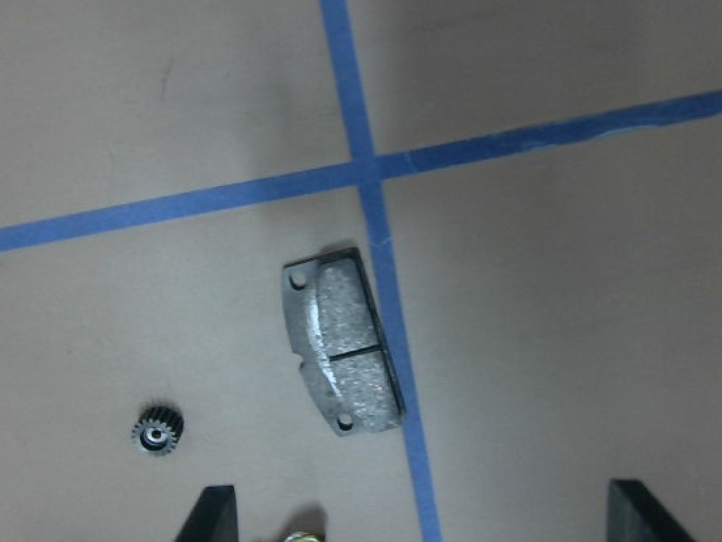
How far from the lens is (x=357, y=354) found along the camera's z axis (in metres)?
0.272

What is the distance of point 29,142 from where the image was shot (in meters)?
0.250

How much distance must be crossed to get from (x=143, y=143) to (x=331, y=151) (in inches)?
3.03

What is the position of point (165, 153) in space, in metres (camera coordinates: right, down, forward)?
(-0.080, -0.048, 0.252)

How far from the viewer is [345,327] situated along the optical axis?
0.267 metres

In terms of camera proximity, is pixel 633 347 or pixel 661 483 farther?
pixel 661 483

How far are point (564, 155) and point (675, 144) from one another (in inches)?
1.82

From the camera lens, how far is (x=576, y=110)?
0.807 feet

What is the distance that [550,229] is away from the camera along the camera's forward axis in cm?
26.2

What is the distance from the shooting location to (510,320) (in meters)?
0.277

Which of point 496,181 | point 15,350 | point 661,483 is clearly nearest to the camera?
point 496,181

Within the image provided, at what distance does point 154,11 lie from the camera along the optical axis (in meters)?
0.234

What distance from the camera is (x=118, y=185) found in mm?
256

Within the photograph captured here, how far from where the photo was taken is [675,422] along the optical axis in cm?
29.4

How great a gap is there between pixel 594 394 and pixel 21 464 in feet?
0.927

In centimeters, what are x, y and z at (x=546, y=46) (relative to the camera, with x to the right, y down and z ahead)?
(7.3, -8.8, 23.8)

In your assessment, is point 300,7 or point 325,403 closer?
point 300,7

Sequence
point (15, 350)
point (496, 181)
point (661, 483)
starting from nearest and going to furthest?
point (496, 181)
point (15, 350)
point (661, 483)

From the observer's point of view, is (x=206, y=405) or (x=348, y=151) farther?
(x=206, y=405)

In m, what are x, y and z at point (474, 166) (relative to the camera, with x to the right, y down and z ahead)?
(0.047, -0.044, 0.253)

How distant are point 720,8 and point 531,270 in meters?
0.125

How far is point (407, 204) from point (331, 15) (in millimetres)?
81
